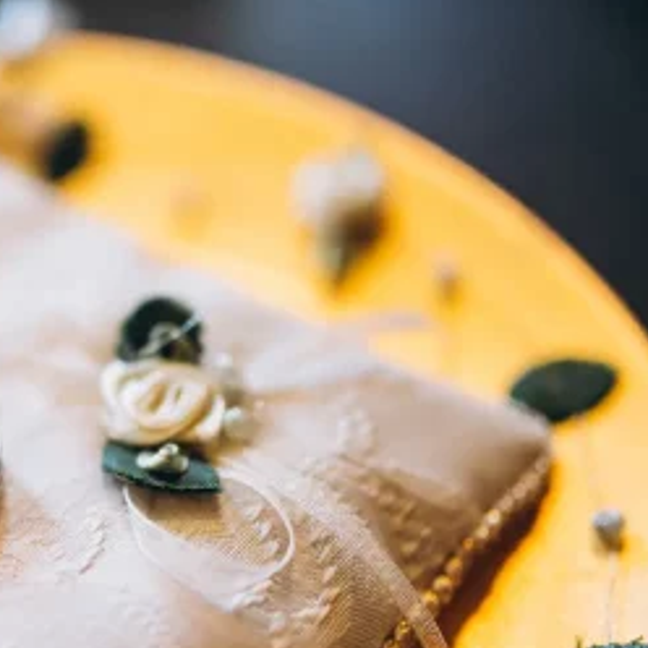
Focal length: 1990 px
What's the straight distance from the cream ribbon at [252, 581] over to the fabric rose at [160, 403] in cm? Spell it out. Three centimetres
